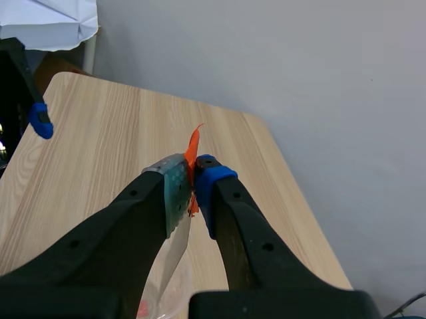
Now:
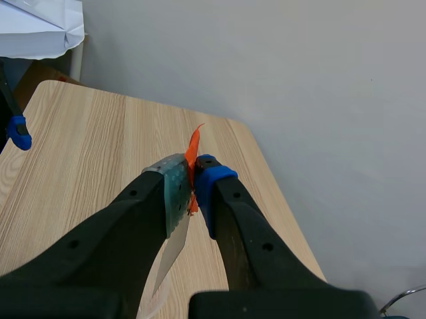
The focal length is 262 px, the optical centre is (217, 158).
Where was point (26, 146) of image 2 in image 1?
[48, 135]
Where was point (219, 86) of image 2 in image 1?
[234, 79]
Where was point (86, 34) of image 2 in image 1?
[99, 26]
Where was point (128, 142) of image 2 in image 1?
[143, 135]
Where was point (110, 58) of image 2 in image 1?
[123, 51]
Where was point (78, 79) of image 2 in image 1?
[90, 72]
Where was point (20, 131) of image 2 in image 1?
[42, 118]
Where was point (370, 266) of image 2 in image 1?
[386, 264]
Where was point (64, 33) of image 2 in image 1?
[78, 24]
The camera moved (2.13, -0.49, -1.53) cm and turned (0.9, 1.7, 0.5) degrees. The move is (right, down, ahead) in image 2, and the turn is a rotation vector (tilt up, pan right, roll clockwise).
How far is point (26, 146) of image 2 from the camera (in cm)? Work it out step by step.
In image 1: (48, 135)
Lens distortion: small
With the camera's turn undone = (48, 135) rotated by (-0.9, -1.7, -0.5) degrees = (37, 140)
Shift in x = 37 - 26 = 11 px
Pixels from centre = 37 - 217 = -180 px
Depth = (focal length * move right - pixels from centre * move ahead) / shift = (262 * 2.13 - (-180) * (-1.53)) / 11 = (558.06 - 275.4) / 11 = 282.66 / 11 = 25.7 cm
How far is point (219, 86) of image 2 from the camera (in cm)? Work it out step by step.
In image 1: (234, 79)
Lens distortion: small
With the camera's turn undone = (234, 79) rotated by (-0.9, -1.7, -0.5) degrees = (225, 83)
Shift in x = 225 - 219 = 6 px, too small to triangulate
Estimated depth: about 88.0 cm
